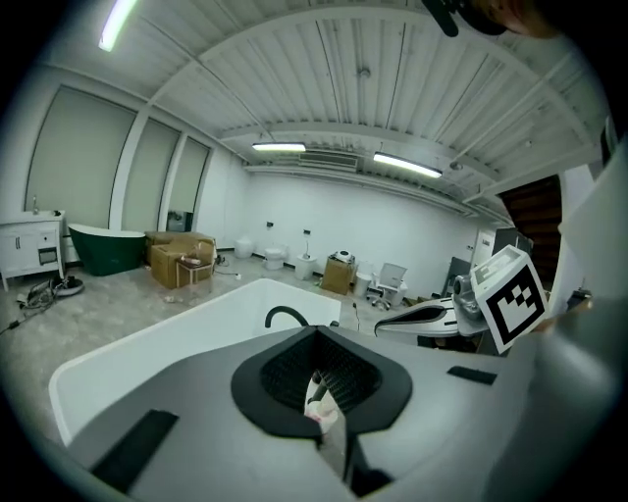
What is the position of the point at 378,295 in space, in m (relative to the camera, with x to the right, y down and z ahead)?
(1.510, 1.029, 3.281)

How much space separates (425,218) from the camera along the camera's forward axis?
10.423 ft

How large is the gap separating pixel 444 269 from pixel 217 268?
5.39 meters

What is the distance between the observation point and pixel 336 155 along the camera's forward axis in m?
2.74

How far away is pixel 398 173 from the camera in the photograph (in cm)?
298.3

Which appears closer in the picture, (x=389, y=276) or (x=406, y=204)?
(x=389, y=276)

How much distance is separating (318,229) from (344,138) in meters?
2.20

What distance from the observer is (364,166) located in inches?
125.26

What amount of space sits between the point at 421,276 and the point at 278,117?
473.3cm

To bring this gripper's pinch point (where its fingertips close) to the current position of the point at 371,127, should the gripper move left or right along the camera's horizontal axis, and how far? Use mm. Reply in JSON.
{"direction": "right", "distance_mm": 889}

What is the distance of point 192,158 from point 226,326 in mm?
3804

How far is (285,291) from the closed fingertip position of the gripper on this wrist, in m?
1.24

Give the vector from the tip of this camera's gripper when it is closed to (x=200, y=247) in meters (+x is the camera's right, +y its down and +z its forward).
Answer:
(-1.670, -0.123, 1.751)

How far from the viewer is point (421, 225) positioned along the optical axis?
10.569ft

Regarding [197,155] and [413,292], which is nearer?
[197,155]

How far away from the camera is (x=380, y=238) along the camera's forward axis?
3.50 meters

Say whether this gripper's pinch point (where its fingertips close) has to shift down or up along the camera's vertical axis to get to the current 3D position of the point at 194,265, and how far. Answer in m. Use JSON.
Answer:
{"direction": "down", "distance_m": 0.103}

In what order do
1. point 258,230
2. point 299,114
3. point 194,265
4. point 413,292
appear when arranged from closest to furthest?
point 194,265 → point 299,114 → point 413,292 → point 258,230

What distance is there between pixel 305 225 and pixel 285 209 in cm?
76.0

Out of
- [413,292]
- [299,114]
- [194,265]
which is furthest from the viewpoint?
[413,292]

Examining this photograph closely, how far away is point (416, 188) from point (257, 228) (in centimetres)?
435.3

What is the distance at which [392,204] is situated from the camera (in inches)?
131.72

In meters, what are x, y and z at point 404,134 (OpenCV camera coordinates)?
(1.406, -1.836, 1.737)

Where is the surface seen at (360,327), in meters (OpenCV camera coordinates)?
(0.678, 1.114, 1.990)

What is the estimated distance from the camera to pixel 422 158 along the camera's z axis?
2141mm

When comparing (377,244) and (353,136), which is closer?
(353,136)

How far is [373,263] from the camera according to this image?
360.3 centimetres
